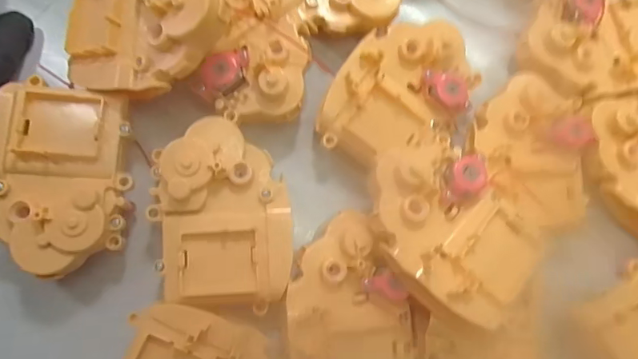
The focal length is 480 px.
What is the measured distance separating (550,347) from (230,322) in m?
0.18

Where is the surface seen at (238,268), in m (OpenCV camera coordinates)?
(-0.043, 0.047, 0.251)

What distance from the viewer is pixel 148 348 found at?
0.24 metres

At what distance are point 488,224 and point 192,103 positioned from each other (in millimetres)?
182

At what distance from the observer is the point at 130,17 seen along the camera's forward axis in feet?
0.82

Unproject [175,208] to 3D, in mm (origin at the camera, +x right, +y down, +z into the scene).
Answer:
(-75, 15, 248)

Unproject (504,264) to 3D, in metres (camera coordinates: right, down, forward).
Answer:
(0.093, 0.043, 0.243)

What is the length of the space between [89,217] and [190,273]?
57 millimetres

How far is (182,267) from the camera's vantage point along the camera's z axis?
0.804 ft

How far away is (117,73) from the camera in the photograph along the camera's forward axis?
0.25 metres

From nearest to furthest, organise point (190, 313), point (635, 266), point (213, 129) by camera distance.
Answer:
point (190, 313)
point (213, 129)
point (635, 266)

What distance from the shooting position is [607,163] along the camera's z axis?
0.29 m

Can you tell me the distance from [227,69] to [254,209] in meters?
0.08

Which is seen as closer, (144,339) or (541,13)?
(144,339)

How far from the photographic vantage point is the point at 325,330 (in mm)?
251

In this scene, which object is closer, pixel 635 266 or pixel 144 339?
pixel 144 339

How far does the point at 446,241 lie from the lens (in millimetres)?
242

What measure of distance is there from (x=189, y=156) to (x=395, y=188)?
10.7cm

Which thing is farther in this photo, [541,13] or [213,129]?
[541,13]

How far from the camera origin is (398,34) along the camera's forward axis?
0.28 m

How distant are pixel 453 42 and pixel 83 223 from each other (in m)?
0.22

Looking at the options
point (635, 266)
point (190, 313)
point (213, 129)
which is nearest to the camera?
point (190, 313)

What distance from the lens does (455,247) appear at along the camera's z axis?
0.24 m
